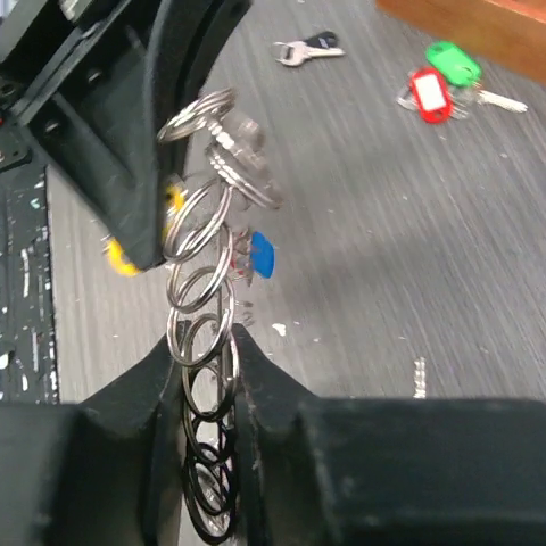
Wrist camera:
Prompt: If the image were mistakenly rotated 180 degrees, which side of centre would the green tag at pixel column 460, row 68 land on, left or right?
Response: left

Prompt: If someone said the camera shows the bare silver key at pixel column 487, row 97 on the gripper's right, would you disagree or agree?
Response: agree

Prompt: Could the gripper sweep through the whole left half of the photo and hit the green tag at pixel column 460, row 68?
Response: no

